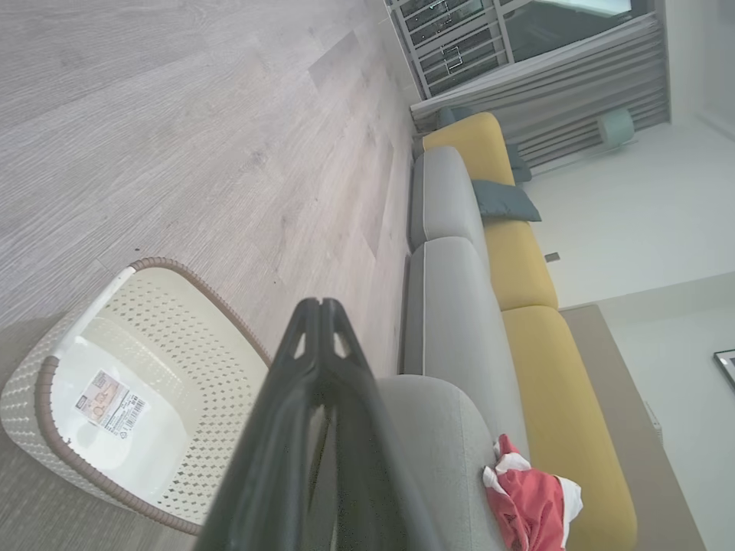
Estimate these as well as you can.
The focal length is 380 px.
<question>I'd like the distance from the camera to the seat near <446, 428>. Answer in a sentence.</question>
<answer>The camera's distance to the seat near <446, 428> comes out to 28.9in.</answer>
<question>Does the gap between the lens and the clothing near <527, 505> exceed 20in?</question>
<answer>yes</answer>
<question>From the camera's viewpoint, is the point at <200, 257> closer in than the basket near <71, 428>?</question>
<answer>no</answer>
